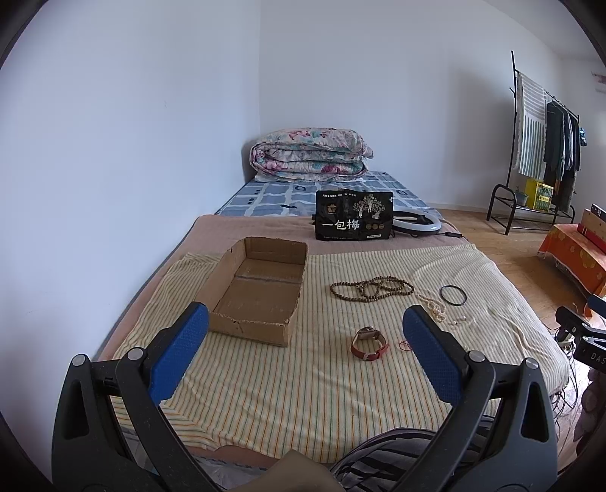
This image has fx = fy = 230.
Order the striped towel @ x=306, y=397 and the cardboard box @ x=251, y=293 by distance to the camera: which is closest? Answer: the striped towel
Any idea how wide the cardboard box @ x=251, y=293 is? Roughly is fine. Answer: 18 centimeters
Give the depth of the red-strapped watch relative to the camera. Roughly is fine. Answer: 36 centimeters
